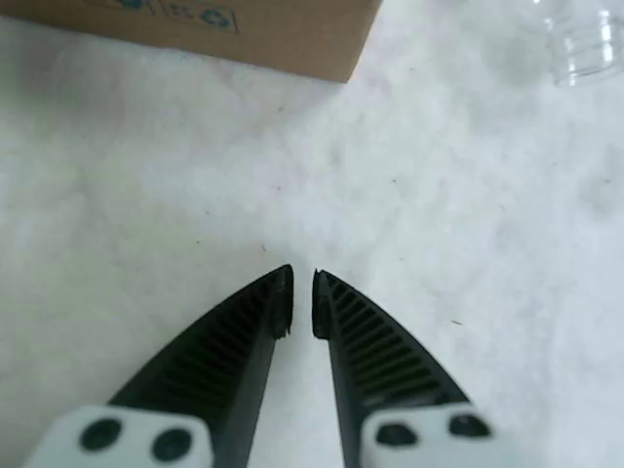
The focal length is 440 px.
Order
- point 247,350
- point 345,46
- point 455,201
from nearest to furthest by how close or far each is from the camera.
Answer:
point 247,350
point 345,46
point 455,201

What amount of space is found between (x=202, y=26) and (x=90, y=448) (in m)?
0.116

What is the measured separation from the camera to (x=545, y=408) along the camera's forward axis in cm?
15.1

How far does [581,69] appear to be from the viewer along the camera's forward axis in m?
0.156

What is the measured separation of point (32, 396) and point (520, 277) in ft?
0.549

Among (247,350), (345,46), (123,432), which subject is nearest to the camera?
(123,432)

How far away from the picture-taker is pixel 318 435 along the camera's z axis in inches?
5.79

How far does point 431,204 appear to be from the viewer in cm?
15.5

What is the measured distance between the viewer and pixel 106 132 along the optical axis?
152 millimetres

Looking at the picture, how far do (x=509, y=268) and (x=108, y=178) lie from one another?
0.142 metres

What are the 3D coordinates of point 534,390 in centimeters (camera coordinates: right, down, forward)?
(7.3, 5.4, 15.1)

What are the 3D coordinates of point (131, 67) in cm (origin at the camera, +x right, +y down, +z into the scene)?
(-6.6, -5.8, 15.4)

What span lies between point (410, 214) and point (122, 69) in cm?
11.3

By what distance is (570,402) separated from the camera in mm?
152

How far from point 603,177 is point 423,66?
0.248 feet

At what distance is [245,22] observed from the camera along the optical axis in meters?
0.126

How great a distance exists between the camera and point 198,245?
150 mm

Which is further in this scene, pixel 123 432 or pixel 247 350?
pixel 247 350

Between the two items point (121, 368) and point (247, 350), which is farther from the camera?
point (121, 368)

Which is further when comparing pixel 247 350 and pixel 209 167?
pixel 209 167

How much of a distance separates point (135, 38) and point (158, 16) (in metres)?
0.024

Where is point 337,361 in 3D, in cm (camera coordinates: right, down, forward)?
(0.4, 2.9, 10.1)

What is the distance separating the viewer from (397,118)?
0.514ft
